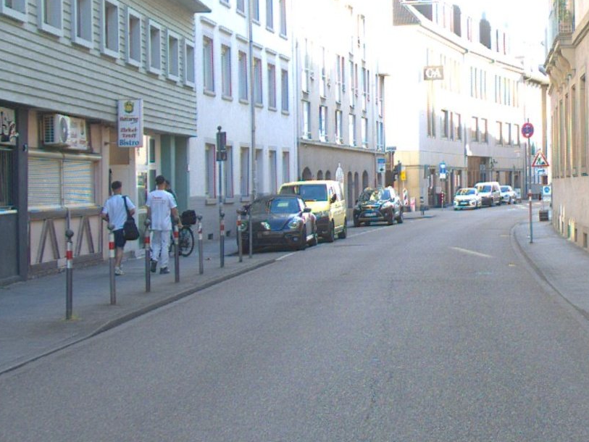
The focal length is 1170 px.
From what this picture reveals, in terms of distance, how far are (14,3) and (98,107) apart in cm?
453

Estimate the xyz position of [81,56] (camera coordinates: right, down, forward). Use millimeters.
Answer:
(-4106, -3054, 23424)

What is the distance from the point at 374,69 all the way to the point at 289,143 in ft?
66.3

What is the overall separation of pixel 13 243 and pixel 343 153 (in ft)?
127

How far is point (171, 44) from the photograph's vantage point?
3121 centimetres

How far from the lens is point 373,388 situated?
29.9 feet

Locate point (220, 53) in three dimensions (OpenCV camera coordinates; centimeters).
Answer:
(-231, -510, 3769)

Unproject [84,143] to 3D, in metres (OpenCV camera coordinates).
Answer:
(-4.15, -1.49, 24.05)

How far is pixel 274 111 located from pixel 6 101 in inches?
992

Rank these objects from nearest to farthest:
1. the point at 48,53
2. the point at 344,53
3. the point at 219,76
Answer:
the point at 48,53 → the point at 219,76 → the point at 344,53

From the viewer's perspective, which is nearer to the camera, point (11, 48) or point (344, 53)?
point (11, 48)

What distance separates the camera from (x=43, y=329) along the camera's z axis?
14.1 m

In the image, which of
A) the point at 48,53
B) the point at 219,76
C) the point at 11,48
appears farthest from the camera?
the point at 219,76

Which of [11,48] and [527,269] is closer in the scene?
[11,48]

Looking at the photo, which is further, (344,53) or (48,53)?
(344,53)

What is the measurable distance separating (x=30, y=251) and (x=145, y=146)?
5296mm

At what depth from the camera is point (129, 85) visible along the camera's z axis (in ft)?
88.0

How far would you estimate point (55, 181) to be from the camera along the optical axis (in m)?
23.1

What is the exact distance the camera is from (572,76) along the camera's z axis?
99.7 feet

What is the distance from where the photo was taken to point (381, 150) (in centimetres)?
6820

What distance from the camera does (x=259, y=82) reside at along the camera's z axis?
4333 cm

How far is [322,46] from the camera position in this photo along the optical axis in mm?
53964

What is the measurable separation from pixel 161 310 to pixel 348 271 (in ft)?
21.8
